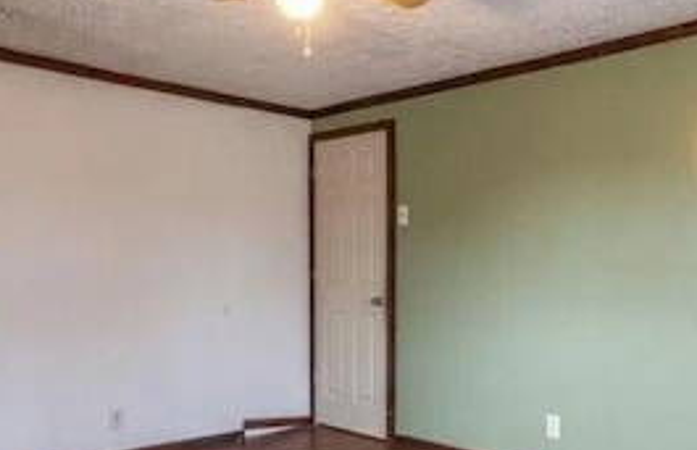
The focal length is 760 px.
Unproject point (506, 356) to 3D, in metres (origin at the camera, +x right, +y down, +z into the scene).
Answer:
(0.93, 0.76, 4.31)

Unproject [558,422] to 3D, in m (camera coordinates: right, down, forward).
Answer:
(1.15, 1.08, 4.00)

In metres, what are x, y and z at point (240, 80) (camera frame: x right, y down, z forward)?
(-0.63, -0.88, 4.90)

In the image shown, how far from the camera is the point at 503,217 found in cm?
438

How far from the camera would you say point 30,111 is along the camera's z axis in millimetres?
4519

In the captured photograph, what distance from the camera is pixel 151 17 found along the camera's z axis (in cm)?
376

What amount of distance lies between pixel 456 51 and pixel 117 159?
2143mm

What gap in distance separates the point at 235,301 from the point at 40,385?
4.32ft

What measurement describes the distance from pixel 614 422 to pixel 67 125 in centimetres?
345

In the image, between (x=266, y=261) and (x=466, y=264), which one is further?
(x=266, y=261)

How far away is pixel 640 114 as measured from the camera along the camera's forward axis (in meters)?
3.71

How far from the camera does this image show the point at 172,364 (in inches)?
197

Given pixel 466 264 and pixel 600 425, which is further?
pixel 466 264

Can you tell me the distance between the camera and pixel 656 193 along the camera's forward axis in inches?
142

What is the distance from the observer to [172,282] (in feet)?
16.5

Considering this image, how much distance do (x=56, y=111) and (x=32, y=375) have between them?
57.9 inches

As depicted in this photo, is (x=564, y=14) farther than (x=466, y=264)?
No

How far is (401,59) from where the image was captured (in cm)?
429

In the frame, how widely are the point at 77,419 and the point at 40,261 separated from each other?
3.03ft

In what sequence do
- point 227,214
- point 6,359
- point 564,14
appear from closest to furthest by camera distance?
point 564,14, point 6,359, point 227,214

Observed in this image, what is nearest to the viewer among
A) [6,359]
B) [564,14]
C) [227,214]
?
[564,14]

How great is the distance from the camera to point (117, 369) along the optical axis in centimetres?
476

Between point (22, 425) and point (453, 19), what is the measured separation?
3.15 m
